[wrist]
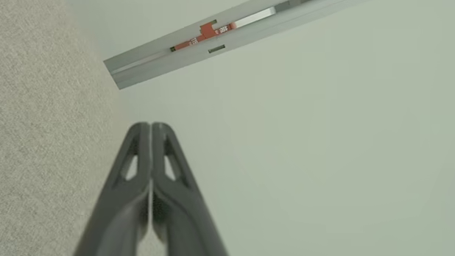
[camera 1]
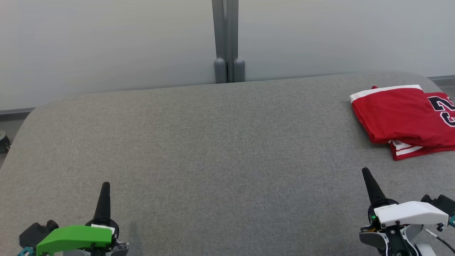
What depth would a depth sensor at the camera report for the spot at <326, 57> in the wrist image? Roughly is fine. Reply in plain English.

The camera is 81 cm from the spot at <326, 57> in the wrist image.

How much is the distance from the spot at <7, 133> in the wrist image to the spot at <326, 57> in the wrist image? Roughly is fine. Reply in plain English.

They're about 71 cm apart.

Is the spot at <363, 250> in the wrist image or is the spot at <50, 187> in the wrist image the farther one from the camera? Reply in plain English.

My answer is the spot at <363, 250> in the wrist image.

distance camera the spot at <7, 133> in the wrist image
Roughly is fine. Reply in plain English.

Roughly 21 cm from the viewpoint.

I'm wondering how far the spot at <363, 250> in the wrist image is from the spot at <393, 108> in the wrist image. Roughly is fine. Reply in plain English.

Just about 49 cm.

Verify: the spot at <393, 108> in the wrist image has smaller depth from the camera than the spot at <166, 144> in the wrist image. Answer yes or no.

No

